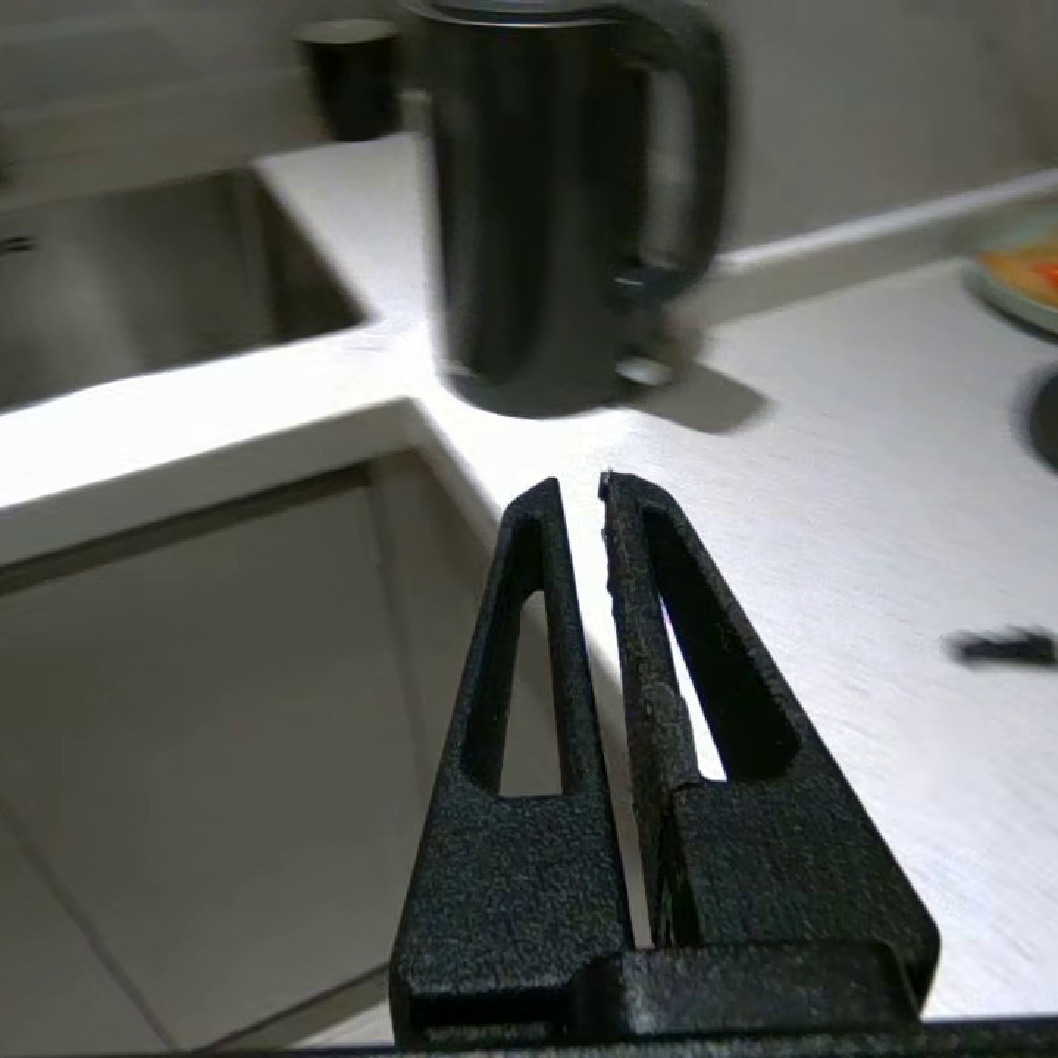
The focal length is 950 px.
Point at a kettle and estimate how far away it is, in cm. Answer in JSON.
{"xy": [537, 63], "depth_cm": 45.6}
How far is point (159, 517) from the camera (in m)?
0.578
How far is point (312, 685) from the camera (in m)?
0.747
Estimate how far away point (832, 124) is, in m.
0.744
